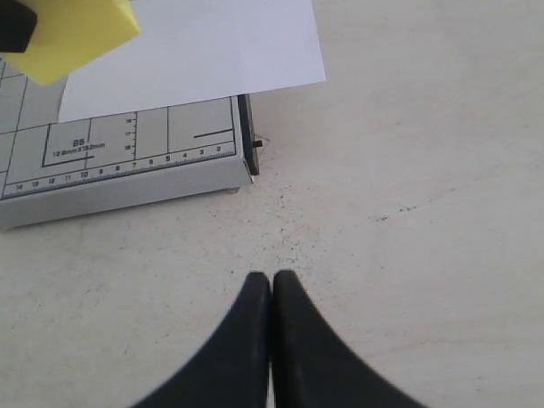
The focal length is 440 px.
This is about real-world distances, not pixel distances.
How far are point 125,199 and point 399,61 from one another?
201 mm

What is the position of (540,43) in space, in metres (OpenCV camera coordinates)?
(0.174, -0.104, 0.283)

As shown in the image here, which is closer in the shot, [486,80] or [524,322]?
[524,322]

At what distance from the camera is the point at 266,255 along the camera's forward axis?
252 mm

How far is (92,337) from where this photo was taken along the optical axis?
0.25m

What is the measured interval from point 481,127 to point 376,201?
79 millimetres

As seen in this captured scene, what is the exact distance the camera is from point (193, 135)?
25.3 centimetres

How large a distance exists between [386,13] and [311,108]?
3.84 inches

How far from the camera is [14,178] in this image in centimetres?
25.9

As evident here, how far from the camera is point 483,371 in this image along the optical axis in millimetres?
209

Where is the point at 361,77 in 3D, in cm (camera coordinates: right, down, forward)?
(6.1, -8.6, 29.6)

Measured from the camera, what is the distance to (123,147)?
0.26 metres

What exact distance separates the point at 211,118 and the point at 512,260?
0.590ft

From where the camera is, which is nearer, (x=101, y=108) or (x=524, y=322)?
(x=524, y=322)

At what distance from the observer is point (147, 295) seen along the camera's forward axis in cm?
25.3

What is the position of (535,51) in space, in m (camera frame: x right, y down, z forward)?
(0.169, -0.098, 0.281)

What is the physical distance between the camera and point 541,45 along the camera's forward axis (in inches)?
11.09

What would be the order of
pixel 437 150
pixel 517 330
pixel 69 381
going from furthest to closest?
pixel 437 150, pixel 69 381, pixel 517 330

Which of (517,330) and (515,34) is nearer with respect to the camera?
(517,330)

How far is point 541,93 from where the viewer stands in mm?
267

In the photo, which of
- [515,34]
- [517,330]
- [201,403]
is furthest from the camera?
[515,34]

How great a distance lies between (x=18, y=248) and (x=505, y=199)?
29.2cm

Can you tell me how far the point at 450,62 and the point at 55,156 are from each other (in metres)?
0.26
